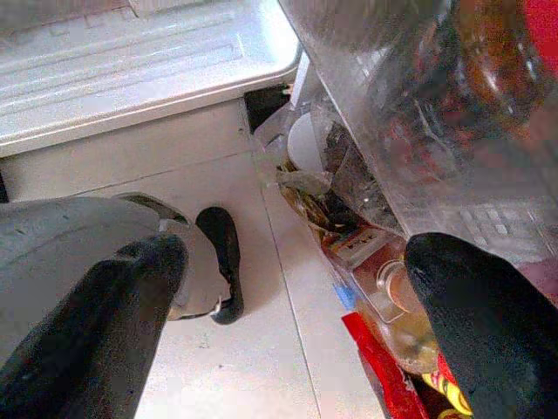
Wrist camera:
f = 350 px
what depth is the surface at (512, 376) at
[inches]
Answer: approximately 2.6 in
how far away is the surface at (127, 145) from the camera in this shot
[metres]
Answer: approximately 0.569 m
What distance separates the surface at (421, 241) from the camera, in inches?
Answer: approximately 3.8 in
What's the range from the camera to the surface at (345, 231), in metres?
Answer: approximately 0.395 m
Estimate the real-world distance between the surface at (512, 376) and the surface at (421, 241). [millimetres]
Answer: approximately 39 mm
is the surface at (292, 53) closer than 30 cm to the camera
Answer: nope
